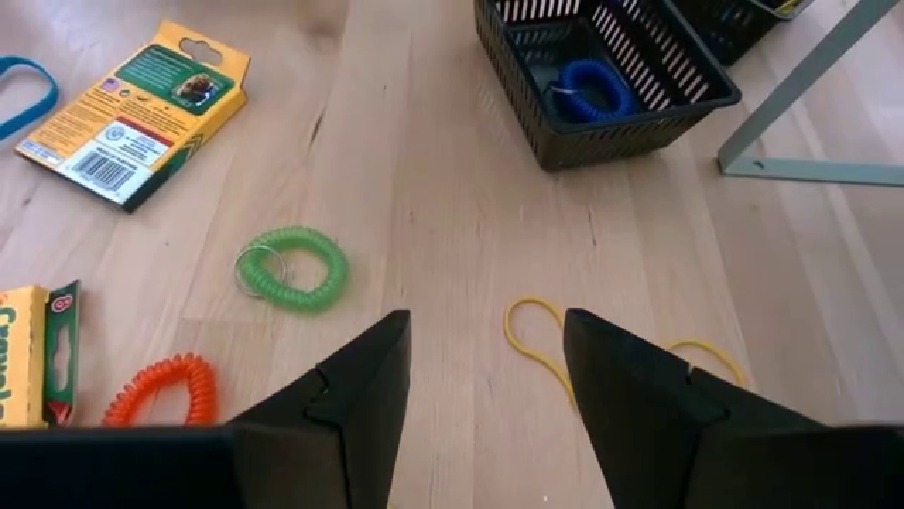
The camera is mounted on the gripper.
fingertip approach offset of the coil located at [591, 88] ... 22.8 cm
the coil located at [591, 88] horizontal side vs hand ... right
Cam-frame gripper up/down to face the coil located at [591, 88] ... up
